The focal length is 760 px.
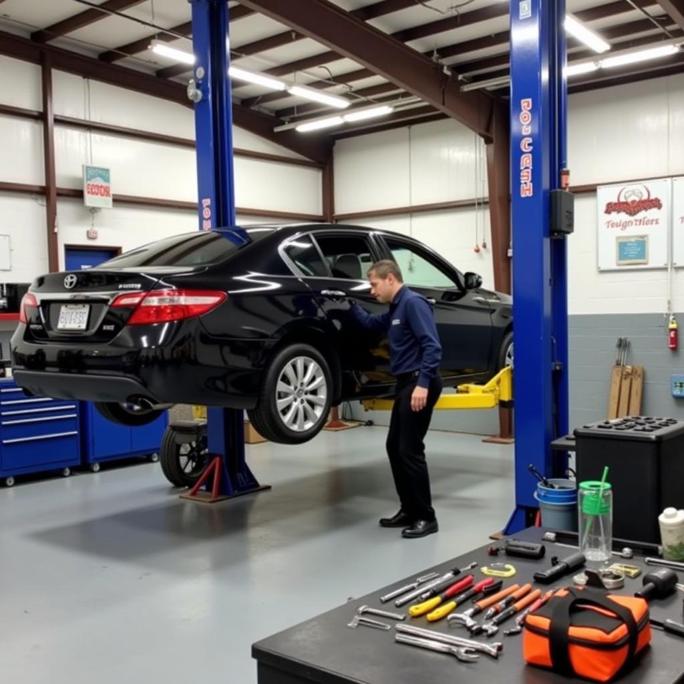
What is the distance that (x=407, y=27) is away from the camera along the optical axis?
7.46m

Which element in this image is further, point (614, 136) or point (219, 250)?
point (614, 136)

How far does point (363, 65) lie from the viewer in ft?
23.5

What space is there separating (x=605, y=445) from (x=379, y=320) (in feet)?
6.75

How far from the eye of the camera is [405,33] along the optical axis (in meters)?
7.58

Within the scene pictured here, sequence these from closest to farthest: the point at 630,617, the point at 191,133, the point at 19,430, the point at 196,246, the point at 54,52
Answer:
the point at 630,617, the point at 196,246, the point at 19,430, the point at 54,52, the point at 191,133

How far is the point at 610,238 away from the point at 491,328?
11.2 ft

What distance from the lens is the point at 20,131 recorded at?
755 centimetres

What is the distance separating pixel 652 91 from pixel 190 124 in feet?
17.2

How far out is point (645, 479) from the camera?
2.49 m

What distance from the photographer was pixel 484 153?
9289 millimetres

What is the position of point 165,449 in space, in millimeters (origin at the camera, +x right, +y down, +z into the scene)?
(-1405, 858, 6059)

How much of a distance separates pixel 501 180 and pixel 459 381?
4.31 m

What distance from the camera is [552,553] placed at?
207 centimetres

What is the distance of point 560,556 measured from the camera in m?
2.04

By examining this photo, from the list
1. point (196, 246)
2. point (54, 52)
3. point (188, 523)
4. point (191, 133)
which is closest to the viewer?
point (196, 246)

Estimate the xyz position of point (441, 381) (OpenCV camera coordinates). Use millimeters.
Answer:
(587, 235, 4512)

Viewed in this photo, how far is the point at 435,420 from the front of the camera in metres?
9.75

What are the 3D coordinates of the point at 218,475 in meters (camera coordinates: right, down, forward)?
(-0.93, 1.01, 5.73)

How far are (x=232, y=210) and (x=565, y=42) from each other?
8.67 feet

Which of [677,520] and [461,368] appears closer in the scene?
[677,520]

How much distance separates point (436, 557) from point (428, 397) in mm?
904

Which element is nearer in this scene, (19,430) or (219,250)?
(219,250)
